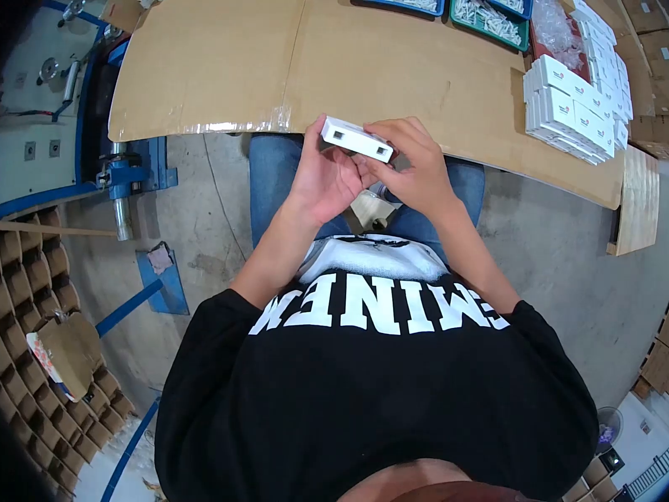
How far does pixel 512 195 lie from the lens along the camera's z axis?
117.7 centimetres

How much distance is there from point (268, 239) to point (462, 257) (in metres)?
0.277

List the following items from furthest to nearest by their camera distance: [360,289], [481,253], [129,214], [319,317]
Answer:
[129,214]
[481,253]
[360,289]
[319,317]

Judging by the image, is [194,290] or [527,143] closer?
[527,143]

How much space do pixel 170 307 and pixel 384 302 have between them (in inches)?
66.35

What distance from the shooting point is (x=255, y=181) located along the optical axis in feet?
1.775

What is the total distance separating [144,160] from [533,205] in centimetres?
230.7

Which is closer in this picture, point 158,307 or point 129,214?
point 129,214

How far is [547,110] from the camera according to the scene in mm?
358

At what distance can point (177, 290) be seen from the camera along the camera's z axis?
4.649 feet

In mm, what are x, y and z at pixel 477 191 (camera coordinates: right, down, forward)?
(357, -149, 562)

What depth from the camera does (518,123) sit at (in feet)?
1.517

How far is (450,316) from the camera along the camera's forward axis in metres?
0.249

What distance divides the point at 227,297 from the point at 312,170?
21.5 cm

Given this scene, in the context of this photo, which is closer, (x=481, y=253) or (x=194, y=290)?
(x=481, y=253)

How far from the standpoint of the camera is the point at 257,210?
0.529 metres

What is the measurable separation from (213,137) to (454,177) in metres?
1.223

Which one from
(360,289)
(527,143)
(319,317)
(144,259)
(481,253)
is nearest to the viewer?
(319,317)

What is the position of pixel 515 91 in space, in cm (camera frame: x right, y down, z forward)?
(45.3, -40.6, 43.5)

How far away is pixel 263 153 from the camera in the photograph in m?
0.535

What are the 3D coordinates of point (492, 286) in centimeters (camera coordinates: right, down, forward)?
(24.0, 5.6, 33.7)

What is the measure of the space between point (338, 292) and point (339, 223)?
0.290 metres

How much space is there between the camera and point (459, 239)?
330 mm
